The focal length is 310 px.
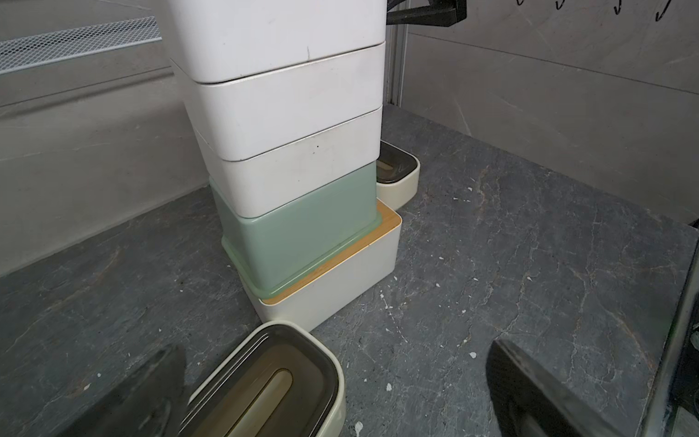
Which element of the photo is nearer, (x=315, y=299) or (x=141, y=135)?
(x=315, y=299)

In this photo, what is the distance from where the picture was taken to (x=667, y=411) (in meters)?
0.358

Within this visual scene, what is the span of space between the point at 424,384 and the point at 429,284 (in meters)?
0.131

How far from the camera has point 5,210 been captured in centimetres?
46.6

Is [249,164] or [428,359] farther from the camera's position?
[428,359]

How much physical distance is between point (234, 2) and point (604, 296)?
0.555 meters

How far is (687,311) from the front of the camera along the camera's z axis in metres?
0.437

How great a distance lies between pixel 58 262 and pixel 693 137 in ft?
3.575

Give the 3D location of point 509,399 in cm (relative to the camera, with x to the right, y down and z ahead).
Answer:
(4.3, 4.5, 9.0)

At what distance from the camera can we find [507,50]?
0.684m

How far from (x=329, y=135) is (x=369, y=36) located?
87 mm

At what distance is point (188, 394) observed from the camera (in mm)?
365

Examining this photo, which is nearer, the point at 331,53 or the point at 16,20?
the point at 331,53

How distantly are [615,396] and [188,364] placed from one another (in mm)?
489

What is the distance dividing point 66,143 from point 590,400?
79.1 centimetres

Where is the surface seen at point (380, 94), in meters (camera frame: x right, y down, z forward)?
(0.030, -0.117, 0.299)

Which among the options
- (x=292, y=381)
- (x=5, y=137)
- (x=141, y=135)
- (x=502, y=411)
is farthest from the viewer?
(x=141, y=135)

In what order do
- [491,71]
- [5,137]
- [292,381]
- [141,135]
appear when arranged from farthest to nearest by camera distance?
[491,71], [141,135], [5,137], [292,381]

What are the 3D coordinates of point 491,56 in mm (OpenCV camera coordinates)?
(335, -360, 714)

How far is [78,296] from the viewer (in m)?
0.452

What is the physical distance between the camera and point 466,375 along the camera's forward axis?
1.248 feet

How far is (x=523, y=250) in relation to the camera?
1.683 feet

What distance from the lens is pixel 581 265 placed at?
49.2cm
